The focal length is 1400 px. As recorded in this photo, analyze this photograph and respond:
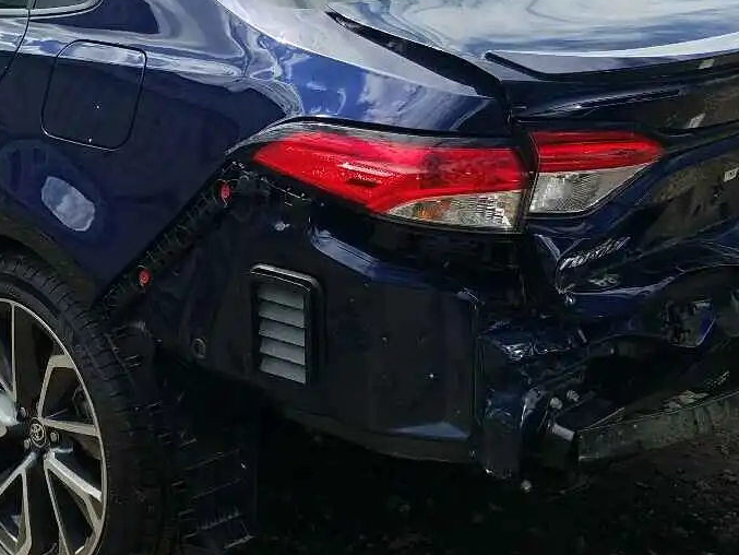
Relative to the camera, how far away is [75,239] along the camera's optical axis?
2.69 metres

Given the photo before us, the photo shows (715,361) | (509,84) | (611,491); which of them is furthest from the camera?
(611,491)

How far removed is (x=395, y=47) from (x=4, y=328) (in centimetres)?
113

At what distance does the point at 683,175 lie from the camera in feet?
8.31

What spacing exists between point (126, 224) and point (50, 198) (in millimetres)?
215

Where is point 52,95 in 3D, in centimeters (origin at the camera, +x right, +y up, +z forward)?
(-63, 36, 274)

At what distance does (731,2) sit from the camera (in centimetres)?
292

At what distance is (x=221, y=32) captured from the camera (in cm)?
256

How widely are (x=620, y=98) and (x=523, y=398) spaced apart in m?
0.52

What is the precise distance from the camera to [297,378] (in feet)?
8.19

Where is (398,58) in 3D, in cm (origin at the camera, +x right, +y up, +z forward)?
(5, 38, 243)

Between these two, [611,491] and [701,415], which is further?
[611,491]

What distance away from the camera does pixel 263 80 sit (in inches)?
97.2

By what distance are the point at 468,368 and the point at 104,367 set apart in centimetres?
75

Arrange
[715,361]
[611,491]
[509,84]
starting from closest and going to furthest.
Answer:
1. [509,84]
2. [715,361]
3. [611,491]

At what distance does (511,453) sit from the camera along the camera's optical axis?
241 centimetres

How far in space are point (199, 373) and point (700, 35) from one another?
112 centimetres

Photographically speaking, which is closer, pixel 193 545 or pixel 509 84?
pixel 509 84

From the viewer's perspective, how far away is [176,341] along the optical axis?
103 inches

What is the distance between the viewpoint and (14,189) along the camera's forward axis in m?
2.78

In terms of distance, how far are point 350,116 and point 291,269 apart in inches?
11.3

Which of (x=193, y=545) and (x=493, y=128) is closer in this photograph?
(x=493, y=128)

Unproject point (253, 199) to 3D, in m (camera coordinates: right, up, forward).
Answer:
(-0.20, 0.14, 2.45)
